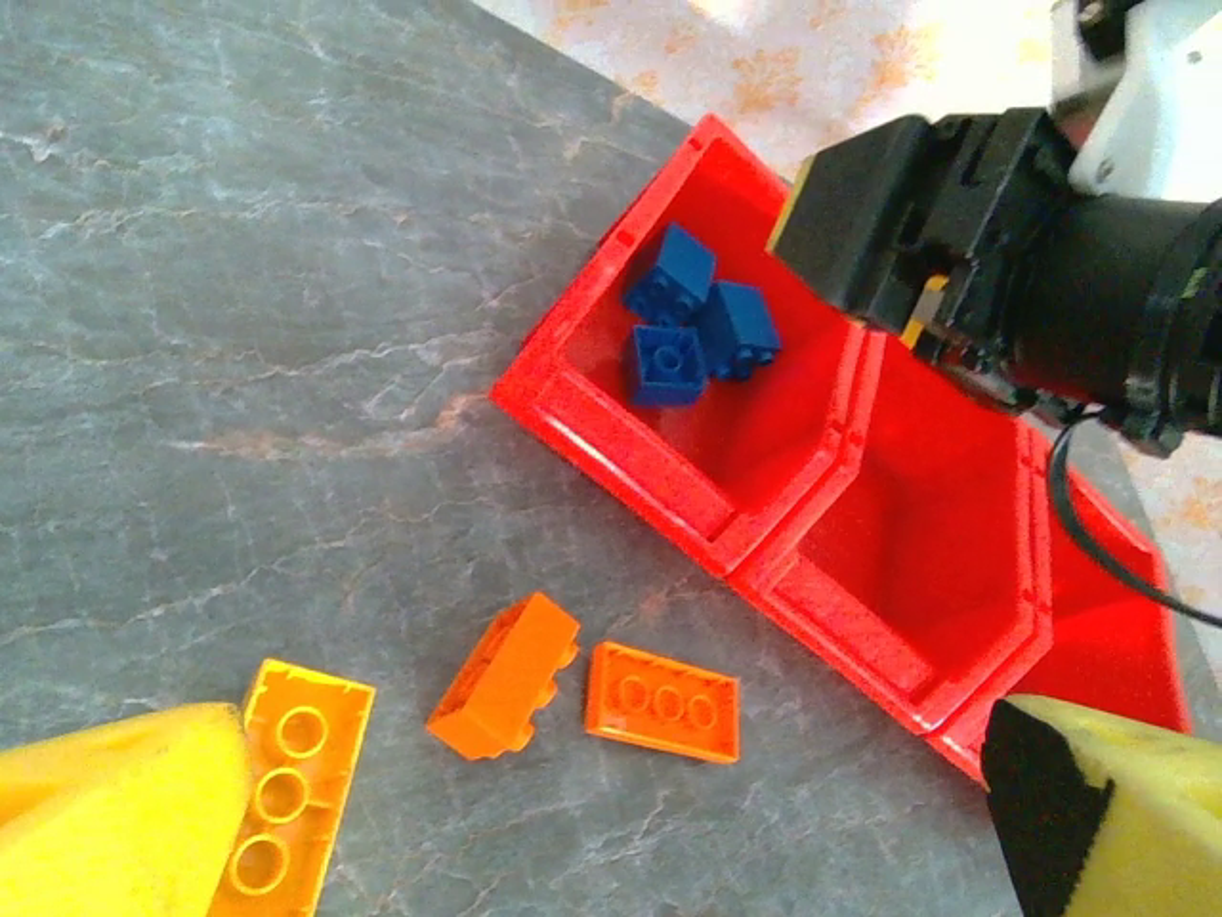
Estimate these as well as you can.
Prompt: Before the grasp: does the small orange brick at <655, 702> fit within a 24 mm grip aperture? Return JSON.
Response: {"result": false}

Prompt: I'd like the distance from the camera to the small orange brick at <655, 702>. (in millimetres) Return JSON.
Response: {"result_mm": 279}

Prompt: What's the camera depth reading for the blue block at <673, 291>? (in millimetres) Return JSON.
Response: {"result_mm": 365}

